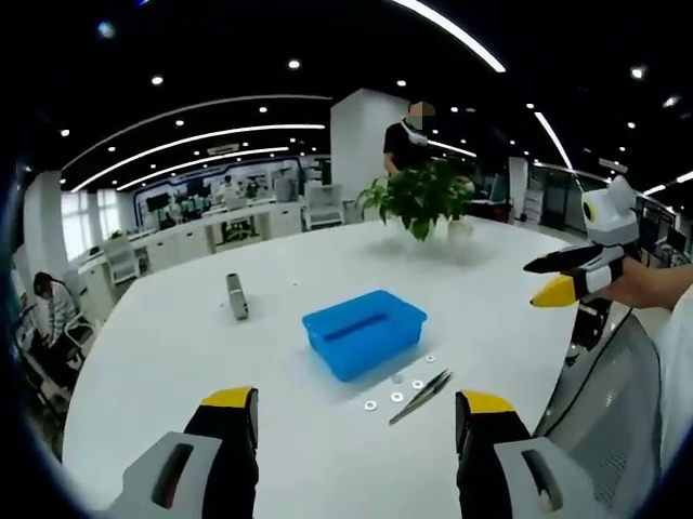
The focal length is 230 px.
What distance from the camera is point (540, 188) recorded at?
383.1cm

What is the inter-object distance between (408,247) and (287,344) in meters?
0.616

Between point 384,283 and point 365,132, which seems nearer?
point 384,283

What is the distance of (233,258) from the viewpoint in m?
0.812

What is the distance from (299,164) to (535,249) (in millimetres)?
5546

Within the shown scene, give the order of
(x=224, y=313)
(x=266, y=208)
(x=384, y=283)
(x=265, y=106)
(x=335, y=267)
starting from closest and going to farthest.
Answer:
(x=224, y=313), (x=384, y=283), (x=335, y=267), (x=266, y=208), (x=265, y=106)

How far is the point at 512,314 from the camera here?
0.418 meters

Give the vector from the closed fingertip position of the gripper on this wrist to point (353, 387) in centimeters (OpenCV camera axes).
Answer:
(-1.1, 8.8, 17.3)

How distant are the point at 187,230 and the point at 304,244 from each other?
6.593 ft

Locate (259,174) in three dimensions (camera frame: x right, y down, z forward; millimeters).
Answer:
(-2402, -2551, 4708)

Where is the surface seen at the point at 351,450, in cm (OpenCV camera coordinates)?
(-0.8, 18.8, 20.1)

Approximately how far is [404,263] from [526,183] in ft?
18.616

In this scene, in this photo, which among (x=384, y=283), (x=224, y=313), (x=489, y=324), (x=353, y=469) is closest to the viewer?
(x=353, y=469)

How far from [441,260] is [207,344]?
69.4 centimetres

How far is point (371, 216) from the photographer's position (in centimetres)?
280.6

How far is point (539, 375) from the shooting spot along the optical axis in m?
0.255

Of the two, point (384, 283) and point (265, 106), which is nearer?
point (384, 283)

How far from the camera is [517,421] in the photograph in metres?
0.063

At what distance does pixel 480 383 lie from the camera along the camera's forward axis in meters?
0.272

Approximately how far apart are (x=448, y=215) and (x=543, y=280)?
38.1cm

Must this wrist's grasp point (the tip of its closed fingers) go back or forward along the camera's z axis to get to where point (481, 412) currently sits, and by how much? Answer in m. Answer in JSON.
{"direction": "back", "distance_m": 0.039}

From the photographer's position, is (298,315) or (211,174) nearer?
(298,315)

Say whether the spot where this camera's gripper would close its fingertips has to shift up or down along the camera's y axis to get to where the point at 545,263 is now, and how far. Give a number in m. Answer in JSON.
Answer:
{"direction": "up", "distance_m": 0.082}

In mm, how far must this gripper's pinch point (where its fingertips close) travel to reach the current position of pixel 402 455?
158

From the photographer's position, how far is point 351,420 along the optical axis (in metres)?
0.240

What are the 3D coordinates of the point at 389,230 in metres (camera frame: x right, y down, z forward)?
(0.148, -0.241, 1.091)

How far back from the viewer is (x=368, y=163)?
2788 millimetres
